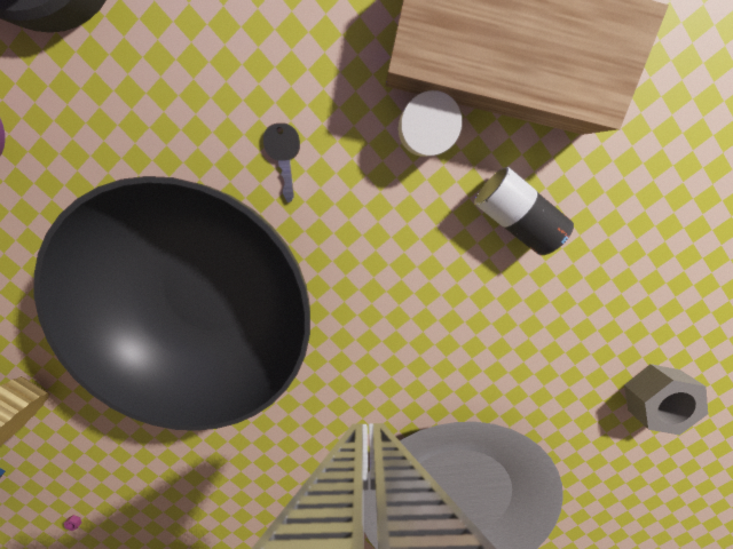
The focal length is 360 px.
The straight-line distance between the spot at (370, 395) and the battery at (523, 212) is 15.8 centimetres.
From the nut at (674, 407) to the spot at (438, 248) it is 20.0 centimetres.
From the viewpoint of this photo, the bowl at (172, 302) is 23.5 centimetres away.
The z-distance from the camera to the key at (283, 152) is 20.9 centimetres.
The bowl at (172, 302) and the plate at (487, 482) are 26.1 centimetres apart.
